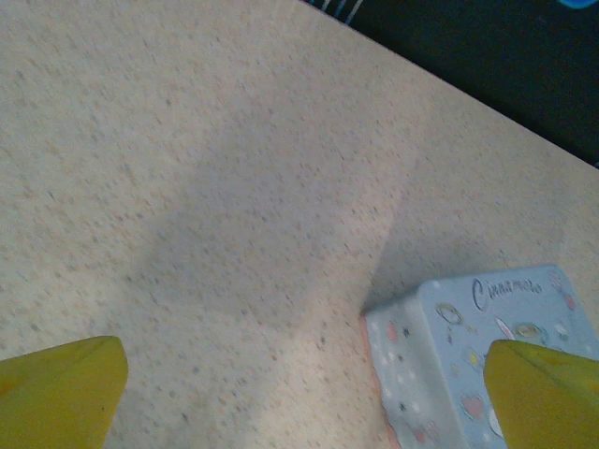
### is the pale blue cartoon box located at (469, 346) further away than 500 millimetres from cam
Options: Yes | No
No

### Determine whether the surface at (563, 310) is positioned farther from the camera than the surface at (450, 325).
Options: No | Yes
Yes

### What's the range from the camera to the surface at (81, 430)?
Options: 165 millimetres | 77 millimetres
77 millimetres

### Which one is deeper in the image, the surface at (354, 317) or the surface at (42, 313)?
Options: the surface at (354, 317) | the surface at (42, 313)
the surface at (354, 317)

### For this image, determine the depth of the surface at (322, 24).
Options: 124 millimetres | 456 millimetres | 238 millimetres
456 millimetres

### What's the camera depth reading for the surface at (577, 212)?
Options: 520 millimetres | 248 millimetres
520 millimetres

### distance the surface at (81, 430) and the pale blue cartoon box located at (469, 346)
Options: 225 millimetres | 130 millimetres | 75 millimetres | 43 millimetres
225 millimetres

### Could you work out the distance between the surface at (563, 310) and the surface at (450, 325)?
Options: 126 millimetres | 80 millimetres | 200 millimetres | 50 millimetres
126 millimetres

